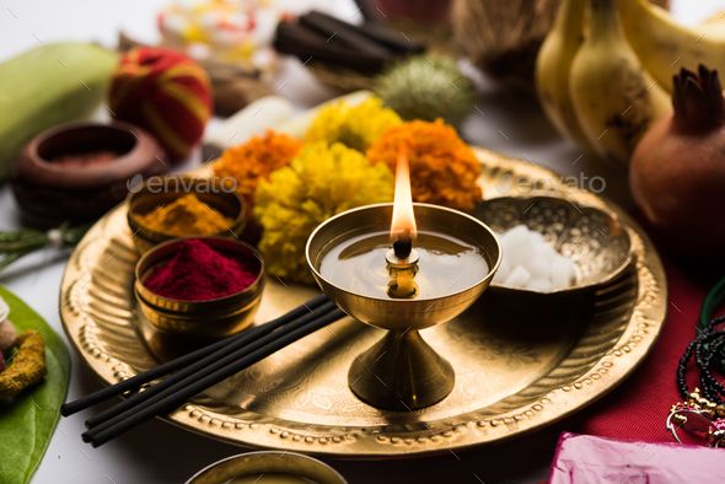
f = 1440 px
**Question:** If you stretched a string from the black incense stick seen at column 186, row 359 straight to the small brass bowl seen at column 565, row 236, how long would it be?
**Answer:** 7.5 inches.

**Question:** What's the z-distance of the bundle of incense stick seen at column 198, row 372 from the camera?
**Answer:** 21.9 inches.

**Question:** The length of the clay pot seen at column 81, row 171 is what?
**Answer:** 3.0 inches.

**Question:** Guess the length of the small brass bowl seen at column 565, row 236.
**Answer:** 2.9 inches.

